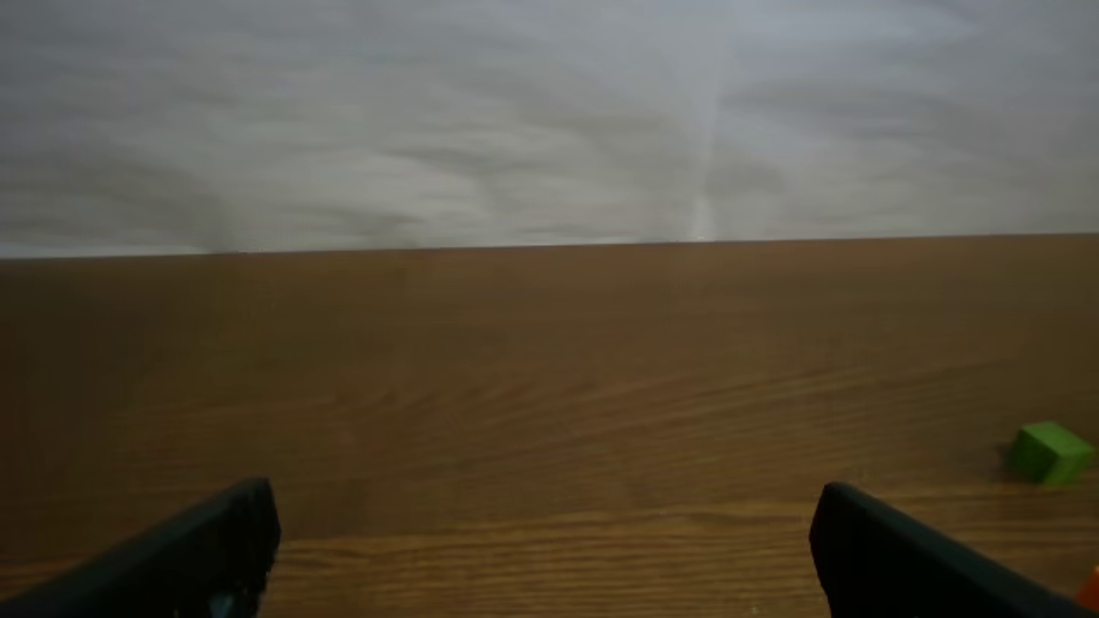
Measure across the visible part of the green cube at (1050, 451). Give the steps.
True span ≈ 4.0 cm
Endpoints: (1033, 484), (1063, 428)
Apparent span = √((1063 - 1033)² + (484 - 428)²) = 64 px
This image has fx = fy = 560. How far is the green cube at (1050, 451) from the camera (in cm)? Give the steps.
Depth = focal length × true span / apparent span = 560 × 4.0 / 64 = 35.0 cm
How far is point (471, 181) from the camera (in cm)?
61.6
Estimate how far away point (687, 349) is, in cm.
46.6
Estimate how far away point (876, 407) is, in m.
0.401
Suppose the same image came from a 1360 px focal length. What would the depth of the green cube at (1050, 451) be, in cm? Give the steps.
Depth = focal length × true span / apparent span = 1360 × 4.0 / 64 = 85.0 cm
